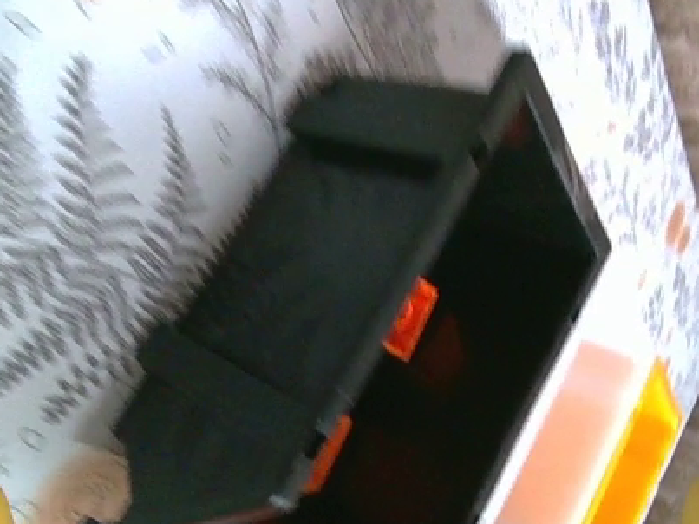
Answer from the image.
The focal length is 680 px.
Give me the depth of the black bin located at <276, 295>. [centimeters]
About 20.5cm.
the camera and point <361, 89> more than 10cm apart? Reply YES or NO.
YES
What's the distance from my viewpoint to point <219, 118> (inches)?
Point <219, 118> sits about 8.5in away.
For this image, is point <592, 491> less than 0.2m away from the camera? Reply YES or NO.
NO
